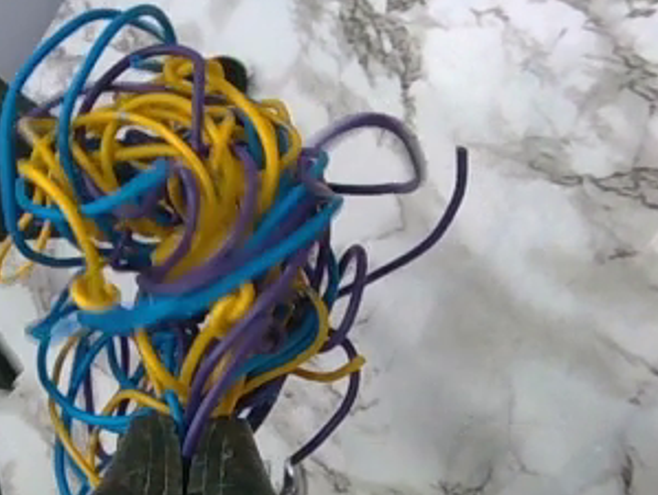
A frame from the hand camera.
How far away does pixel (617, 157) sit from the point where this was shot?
Approximately 0.273m
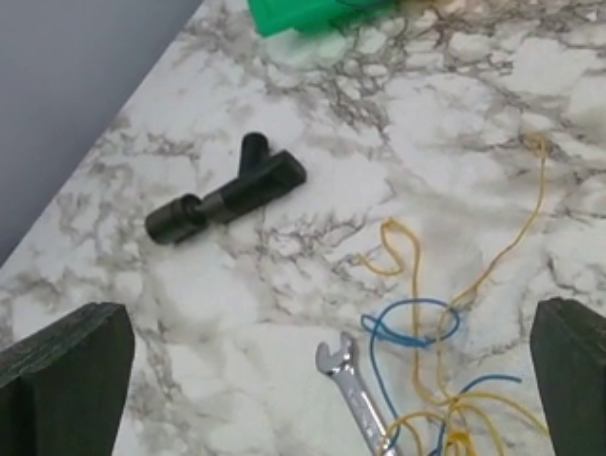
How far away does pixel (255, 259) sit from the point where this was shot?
Approximately 0.504m
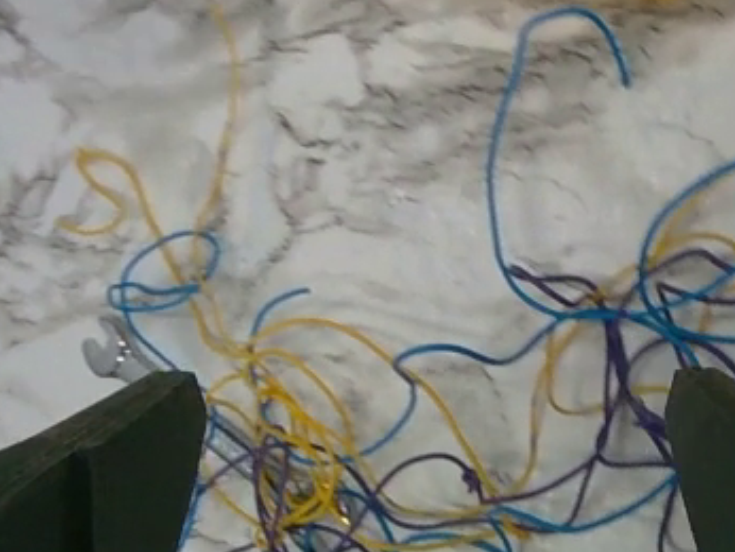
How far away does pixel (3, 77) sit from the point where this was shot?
Approximately 0.415m
